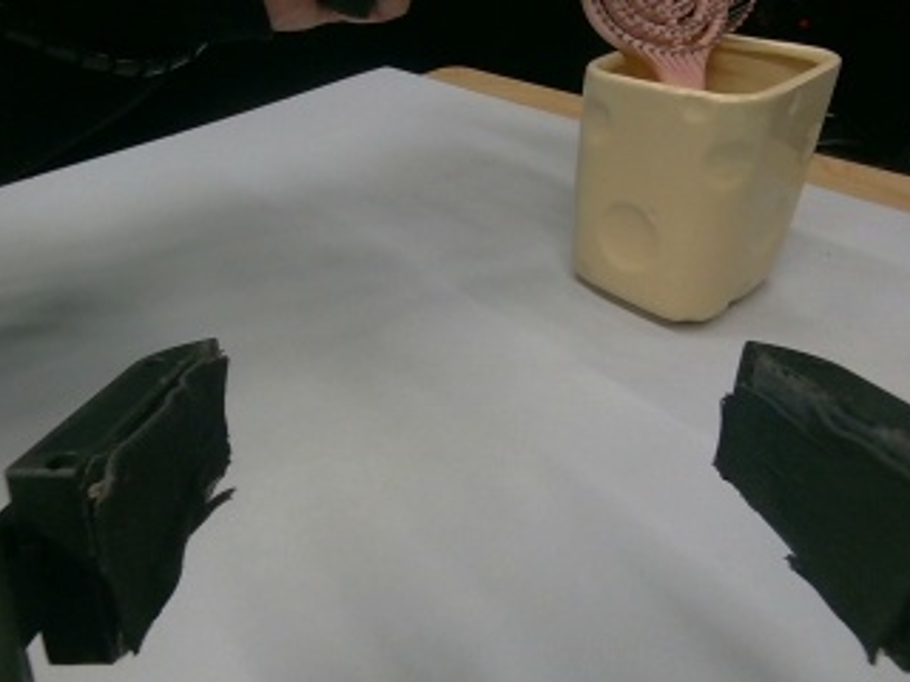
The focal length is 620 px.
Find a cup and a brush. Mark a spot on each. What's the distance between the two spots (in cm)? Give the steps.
Cup: pixel (700, 171), depth ~ 24.0 cm
Brush: pixel (658, 29), depth ~ 26.4 cm
Difference across the image ~ 6.8 cm
Depth difference = 26.4 - 24.0 = 2.4 cm
Total distance = sqrt(difference across the image**2 + depth difference**2) = sqrt(6.8**2 + 2.4**2) = 7.2 cm
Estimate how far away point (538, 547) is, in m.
0.21
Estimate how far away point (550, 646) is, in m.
0.18
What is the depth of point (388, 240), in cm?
38.1
